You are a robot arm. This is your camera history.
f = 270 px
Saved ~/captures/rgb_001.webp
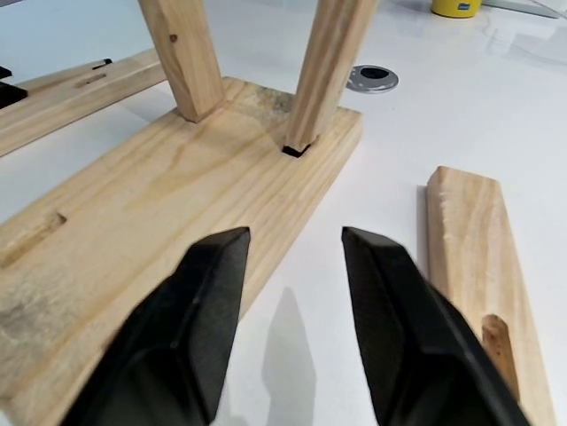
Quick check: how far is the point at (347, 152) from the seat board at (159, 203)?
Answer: approx. 0.13 metres
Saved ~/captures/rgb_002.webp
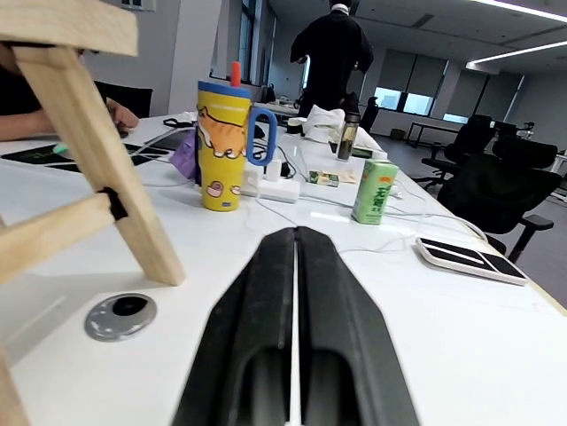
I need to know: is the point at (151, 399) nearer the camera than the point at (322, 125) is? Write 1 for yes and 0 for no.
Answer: 1
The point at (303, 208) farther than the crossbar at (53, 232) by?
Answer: approx. 0.40 metres
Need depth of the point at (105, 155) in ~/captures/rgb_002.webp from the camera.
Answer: approx. 0.20 metres
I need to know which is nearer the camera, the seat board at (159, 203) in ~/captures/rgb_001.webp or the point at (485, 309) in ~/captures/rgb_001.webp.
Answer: the point at (485, 309) in ~/captures/rgb_001.webp
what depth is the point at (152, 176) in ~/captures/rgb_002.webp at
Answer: approx. 0.60 metres
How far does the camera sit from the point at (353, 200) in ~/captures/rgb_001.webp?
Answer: approx. 0.18 metres
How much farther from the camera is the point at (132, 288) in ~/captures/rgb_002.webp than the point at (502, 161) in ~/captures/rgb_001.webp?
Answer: 0.08 metres
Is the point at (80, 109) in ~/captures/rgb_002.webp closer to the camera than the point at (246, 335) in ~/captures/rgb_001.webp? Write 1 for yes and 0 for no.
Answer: 0
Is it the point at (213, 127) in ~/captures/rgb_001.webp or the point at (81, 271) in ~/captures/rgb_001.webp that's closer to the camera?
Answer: the point at (81, 271) in ~/captures/rgb_001.webp
